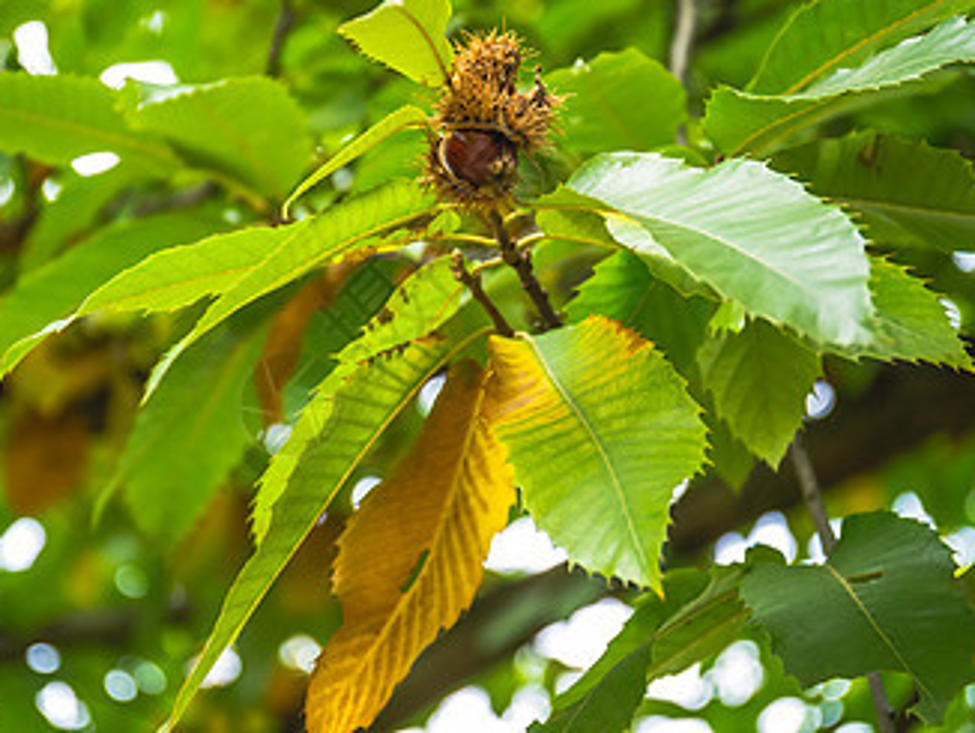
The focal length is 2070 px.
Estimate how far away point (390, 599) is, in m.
0.663
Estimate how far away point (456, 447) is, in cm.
67.1
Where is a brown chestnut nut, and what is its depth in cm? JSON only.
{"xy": [477, 157], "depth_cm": 65.1}
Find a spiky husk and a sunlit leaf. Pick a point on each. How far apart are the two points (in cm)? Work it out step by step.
Spiky husk: at (486, 124), depth ≈ 65.3 cm
Sunlit leaf: at (743, 237), depth ≈ 55.8 cm
Difference across the image ≈ 7.6 cm
Depth difference = 65.3 - 55.8 = 9.5 cm
Total distance = √(difference across the image² + depth difference²) = √(7.6² + 9.5²) = 12.2 cm
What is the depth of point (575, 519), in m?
0.610
